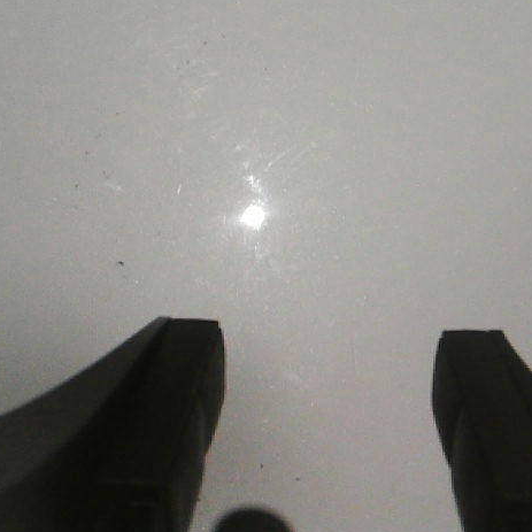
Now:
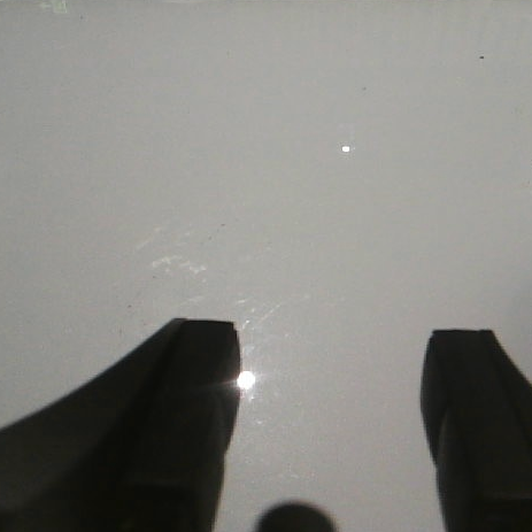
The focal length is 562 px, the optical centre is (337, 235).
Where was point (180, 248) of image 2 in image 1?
[154, 77]
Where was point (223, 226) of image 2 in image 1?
[208, 49]
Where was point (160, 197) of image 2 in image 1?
[125, 6]
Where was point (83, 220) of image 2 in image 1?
[27, 36]
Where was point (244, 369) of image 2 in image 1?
[237, 236]
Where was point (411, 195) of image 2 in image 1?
[456, 9]
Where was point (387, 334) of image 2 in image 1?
[419, 195]
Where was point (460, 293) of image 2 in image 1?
[514, 142]
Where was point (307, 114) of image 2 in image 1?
out of view
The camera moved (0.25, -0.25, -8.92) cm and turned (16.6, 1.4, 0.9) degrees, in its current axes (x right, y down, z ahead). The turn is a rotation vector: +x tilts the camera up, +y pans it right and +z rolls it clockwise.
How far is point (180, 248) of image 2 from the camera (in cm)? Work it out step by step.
Same point in image 1: (154, 77)
Lens distortion: small
With the camera's turn undone = (154, 77) rotated by (-16.6, -1.4, -0.9) degrees = (145, 246)
Parallax in x = 145 - 180 = -35 px
Pixels from centre = 145 - 337 = -192 px
Depth = (focal length * move right - pixels from centre * move ahead) / parallax = (562 * 0.25 - (-192) * (-8.92)) / (-35) = (140.5 - 1712.64) / (-35) = -1572.14 / (-35) = 44.9 cm
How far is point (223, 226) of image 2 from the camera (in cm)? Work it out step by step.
Same point in image 1: (208, 49)
Lens distortion: small
With the camera's turn undone = (208, 49) rotated by (-16.6, -1.4, -0.9) degrees = (199, 220)
Parallax in x = 199 - 223 = -24 px
Pixels from centre = 199 - 337 = -138 px
Depth = (focal length * move right - pixels from centre * move ahead) / parallax = (562 * 0.25 - (-138) * (-8.92)) / (-24) = (140.5 - 1230.96) / (-24) = -1090.46 / (-24) = 45.4 cm
